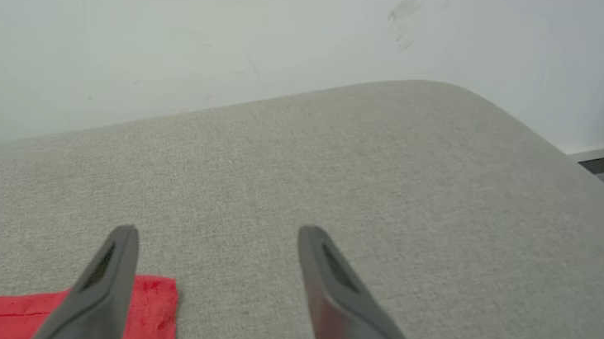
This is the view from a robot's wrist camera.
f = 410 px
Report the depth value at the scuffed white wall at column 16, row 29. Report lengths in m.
0.459 metres
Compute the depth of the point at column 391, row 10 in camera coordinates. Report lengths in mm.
592 millimetres
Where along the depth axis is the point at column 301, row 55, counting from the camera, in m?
0.587 metres
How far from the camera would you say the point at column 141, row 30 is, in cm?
50.8 centimetres
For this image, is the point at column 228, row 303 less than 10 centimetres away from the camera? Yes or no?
no
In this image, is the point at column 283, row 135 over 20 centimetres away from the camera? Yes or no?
yes
